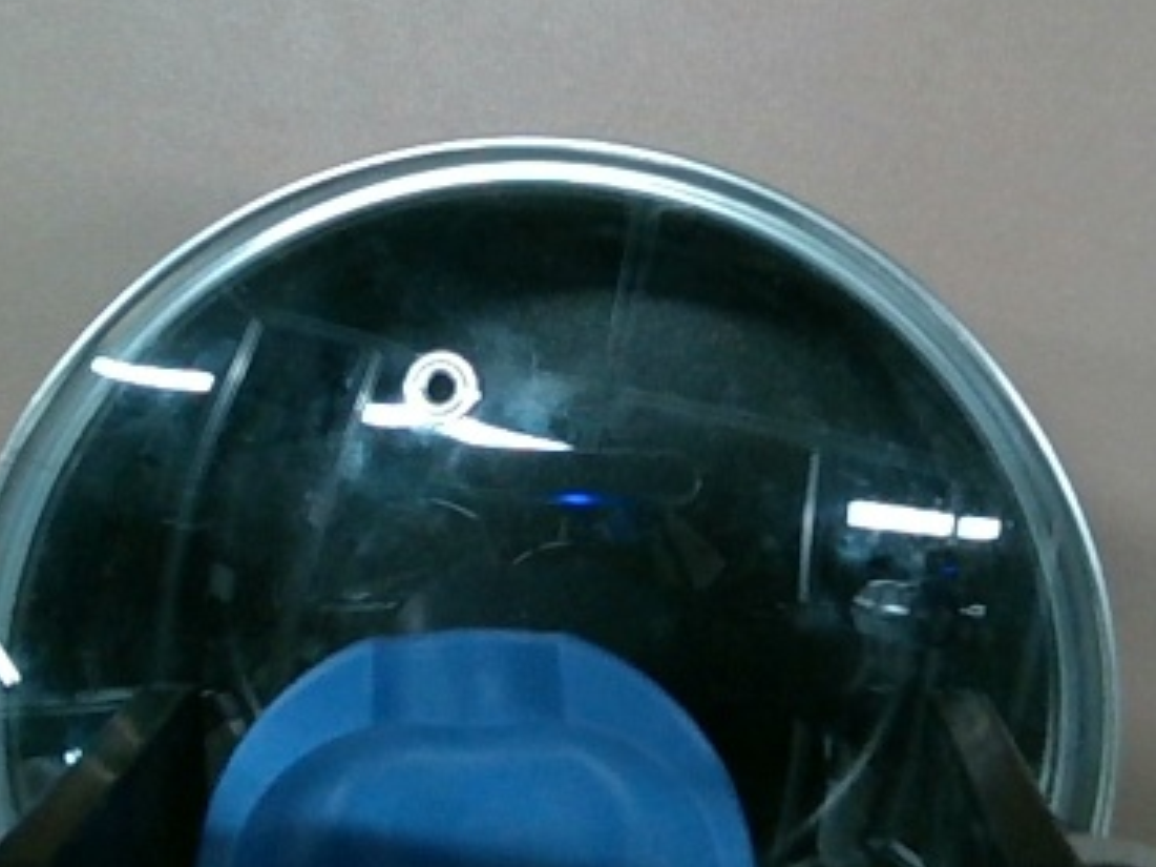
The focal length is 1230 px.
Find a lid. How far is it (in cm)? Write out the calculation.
Position in the image: (596, 395)
Endpoints: (19, 428), (1110, 659)
Apparent size = sqrt((1110 - 19)^2 + (659 - 428)^2) = 1115 px
Actual size ≈ 16.3 cm
Distance from the camera = focal length * actual size / apparent size = 1230 * 16.3 / 1115 = 18.0 cm
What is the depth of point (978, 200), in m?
0.266
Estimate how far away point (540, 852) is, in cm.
12.8
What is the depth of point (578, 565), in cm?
17.3
